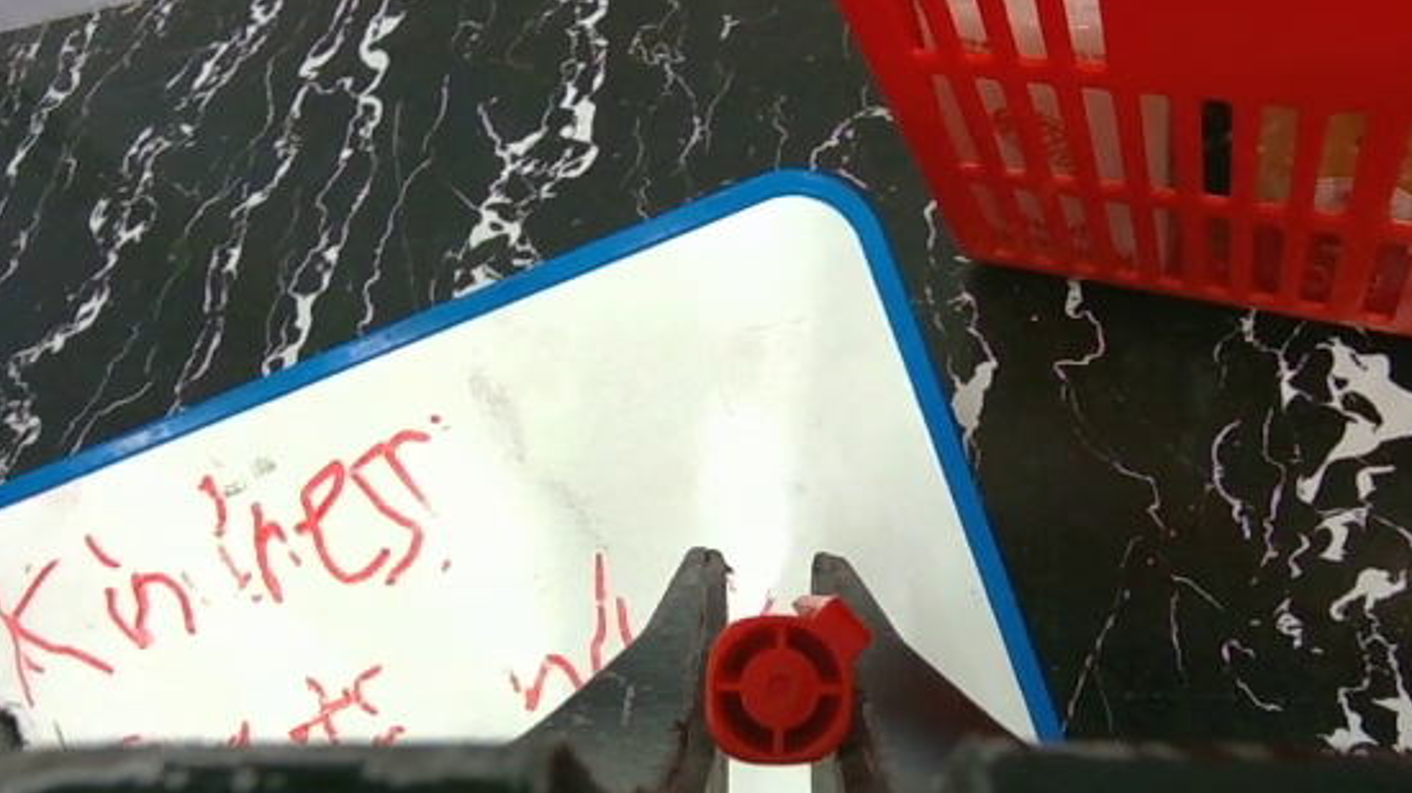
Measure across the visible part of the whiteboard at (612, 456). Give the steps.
Actual size ≈ 22.2 cm
Edge pixels: (60, 463), (961, 453)
Apparent size = sqrt((961 - 60)^2 + (463 - 453)^2) = 901 px
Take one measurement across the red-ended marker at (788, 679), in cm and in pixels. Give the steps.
Actual size ≈ 1.3 cm
Edge pixels: (788, 617), (788, 763)
Apparent size = 763 - 617 = 146 px
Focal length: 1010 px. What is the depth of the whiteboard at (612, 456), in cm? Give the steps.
Distance from the camera = focal length * actual size / apparent size = 1010 * 22.2 / 901 = 24.9 cm
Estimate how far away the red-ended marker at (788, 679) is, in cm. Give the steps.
Distance from the camera = focal length * actual size / apparent size = 1010 * 1.3 / 146 = 9.0 cm
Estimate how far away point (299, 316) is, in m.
0.48
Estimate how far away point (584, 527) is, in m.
0.24
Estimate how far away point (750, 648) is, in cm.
9.7
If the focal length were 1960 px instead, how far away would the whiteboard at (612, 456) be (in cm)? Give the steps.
Distance from the camera = focal length * actual size / apparent size = 1960 * 22.2 / 901 = 48.3 cm
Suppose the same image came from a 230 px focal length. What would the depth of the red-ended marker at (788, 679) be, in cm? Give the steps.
Distance from the camera = focal length * actual size / apparent size = 230 * 1.3 / 146 = 2.0 cm
